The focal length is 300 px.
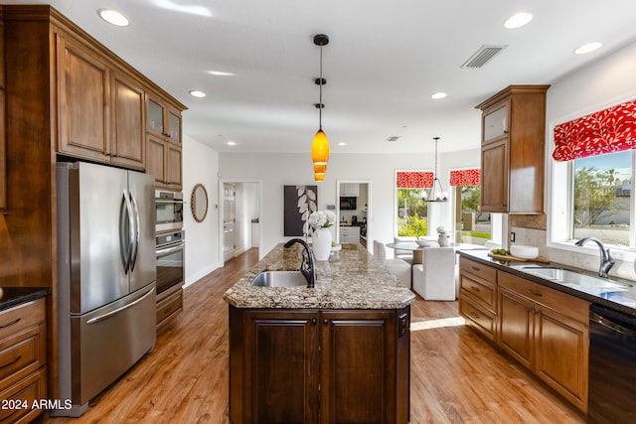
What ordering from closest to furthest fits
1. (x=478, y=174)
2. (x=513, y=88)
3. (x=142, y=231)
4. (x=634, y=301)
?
1. (x=634, y=301)
2. (x=142, y=231)
3. (x=513, y=88)
4. (x=478, y=174)

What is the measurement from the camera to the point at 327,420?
1772 mm

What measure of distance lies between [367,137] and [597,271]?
3.76 metres

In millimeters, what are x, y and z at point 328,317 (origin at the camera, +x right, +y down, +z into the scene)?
(60, 608, 1759)

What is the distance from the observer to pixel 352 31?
211cm

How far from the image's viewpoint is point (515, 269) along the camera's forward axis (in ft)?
8.62

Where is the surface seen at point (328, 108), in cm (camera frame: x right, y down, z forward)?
(13, -130, 382)

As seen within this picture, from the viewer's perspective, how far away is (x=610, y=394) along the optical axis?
1.75m

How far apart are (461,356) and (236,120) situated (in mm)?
3976

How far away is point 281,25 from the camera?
6.72 ft

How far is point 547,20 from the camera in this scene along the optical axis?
1.99m

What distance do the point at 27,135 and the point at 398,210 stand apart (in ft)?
21.3

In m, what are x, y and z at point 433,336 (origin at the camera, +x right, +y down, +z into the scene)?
(1.29, 1.38, 3.39)

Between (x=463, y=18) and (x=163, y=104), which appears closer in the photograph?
(x=463, y=18)

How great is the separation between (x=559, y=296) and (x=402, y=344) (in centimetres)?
127

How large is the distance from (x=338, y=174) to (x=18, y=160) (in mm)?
5686

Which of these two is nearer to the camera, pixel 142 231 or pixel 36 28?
pixel 36 28

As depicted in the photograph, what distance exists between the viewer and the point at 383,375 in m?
1.76

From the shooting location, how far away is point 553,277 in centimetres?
263

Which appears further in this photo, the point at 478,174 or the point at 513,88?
the point at 478,174

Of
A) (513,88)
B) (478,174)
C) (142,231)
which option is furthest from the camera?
(478,174)

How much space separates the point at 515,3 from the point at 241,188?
8285 mm

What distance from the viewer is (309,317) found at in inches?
69.5
